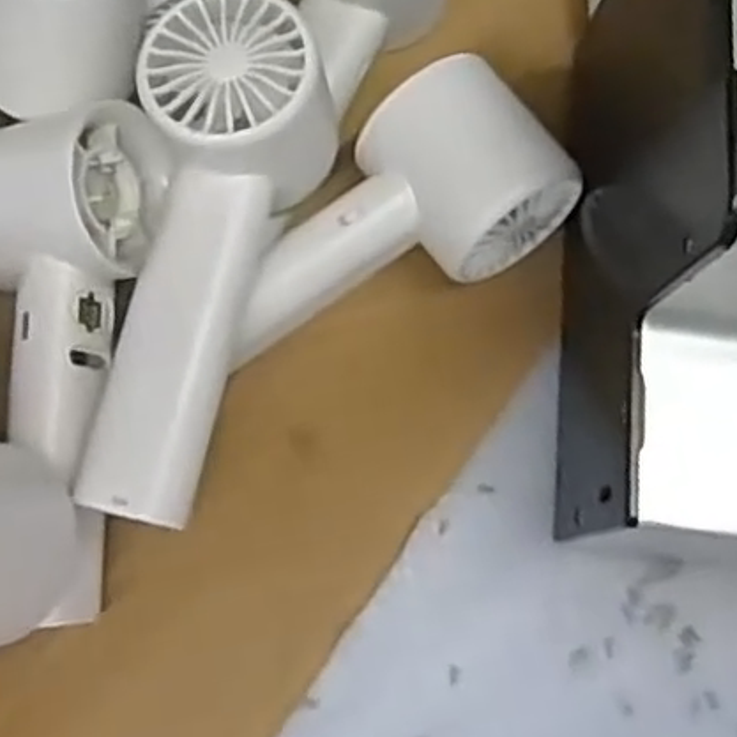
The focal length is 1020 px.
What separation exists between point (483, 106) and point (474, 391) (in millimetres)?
97

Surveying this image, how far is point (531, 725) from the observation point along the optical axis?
334mm

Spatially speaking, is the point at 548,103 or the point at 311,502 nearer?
the point at 311,502

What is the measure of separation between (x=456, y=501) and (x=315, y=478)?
4.7 centimetres

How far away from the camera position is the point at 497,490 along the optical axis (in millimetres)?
346

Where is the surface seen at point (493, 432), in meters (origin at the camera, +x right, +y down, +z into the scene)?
(0.042, 0.020, 0.351)

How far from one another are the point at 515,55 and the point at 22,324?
210 millimetres

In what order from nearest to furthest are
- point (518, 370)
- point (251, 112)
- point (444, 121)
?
point (251, 112) → point (444, 121) → point (518, 370)

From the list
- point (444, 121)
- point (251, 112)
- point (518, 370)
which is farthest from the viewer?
point (518, 370)

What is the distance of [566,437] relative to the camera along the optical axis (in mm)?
348

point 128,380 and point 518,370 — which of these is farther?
point 518,370

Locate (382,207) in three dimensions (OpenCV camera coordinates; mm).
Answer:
(5, -52, 325)

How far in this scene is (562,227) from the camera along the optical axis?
357 mm

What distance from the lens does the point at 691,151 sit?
0.333 metres

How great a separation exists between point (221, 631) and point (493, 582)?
88 millimetres

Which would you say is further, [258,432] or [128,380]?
[258,432]

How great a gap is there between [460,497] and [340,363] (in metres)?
0.059

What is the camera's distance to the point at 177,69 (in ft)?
0.961

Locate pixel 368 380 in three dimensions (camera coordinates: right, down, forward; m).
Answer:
(0.000, 0.003, 0.351)

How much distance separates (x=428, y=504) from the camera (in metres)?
0.342

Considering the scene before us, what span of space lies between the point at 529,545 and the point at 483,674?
41mm

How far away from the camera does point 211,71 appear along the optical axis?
0.955 feet

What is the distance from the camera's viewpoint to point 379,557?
0.328 metres
